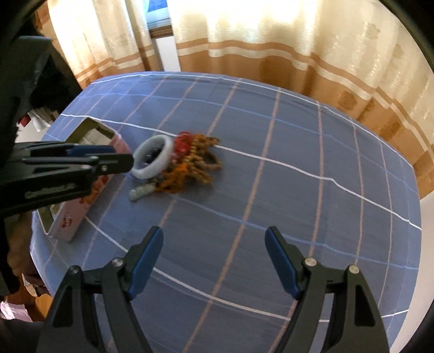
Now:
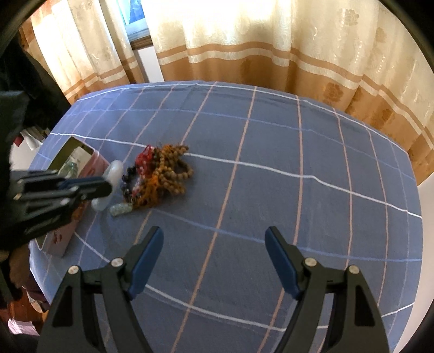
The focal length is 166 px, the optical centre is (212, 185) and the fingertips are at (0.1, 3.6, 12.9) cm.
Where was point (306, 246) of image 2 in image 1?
[323, 242]
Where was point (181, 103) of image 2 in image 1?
[207, 94]
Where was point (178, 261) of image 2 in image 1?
[204, 251]
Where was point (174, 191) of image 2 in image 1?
[201, 181]
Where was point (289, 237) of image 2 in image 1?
[308, 234]
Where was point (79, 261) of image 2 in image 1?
[89, 249]
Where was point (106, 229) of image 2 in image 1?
[124, 214]
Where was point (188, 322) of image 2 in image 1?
[209, 315]
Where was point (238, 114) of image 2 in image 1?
[263, 113]
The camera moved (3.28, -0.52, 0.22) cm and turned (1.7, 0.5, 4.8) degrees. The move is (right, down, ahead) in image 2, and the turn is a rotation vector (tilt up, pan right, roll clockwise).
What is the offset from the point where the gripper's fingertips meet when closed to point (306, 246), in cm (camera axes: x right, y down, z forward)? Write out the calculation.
Same point in image 1: (323, 242)
Lens distortion: too large to triangulate
Depth ≈ 15.6 cm
Right of the camera ≈ 10.5 cm
Down from the camera ≈ 6.8 cm
Offset = (right, down, depth) - fingertips = (10.5, 6.8, 15.6) - (0.1, 3.6, 12.9) = (10.4, 3.2, 2.7) cm
Between the fingers? no
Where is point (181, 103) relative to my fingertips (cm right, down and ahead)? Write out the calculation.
Same point in image 1: (207, 94)
Lens distortion: too large to triangulate
Depth ≈ 29.5 cm
Right of the camera ≈ -6.0 cm
Down from the camera ≈ -16.1 cm
Offset = (right, down, depth) - fingertips = (-6.0, -16.1, 29.5) - (0.1, 3.6, 12.9) = (-6.1, -19.7, 16.6) cm
Between the fingers? no
